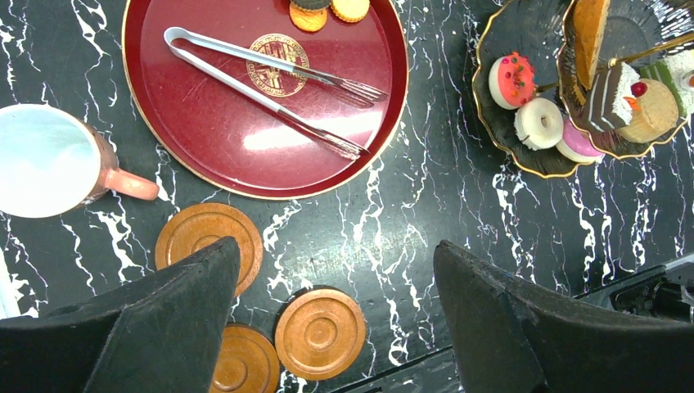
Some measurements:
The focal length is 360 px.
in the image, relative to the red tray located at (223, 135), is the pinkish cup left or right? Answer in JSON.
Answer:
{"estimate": "left"}
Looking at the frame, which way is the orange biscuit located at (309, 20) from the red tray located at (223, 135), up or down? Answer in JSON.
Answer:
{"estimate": "up"}
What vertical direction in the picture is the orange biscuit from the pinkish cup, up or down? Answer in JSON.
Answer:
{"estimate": "up"}
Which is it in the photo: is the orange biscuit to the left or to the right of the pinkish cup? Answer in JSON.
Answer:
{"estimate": "right"}
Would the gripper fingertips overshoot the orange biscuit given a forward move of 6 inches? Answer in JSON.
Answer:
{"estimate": false}
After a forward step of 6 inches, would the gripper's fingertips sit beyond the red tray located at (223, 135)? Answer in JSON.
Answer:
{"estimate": false}
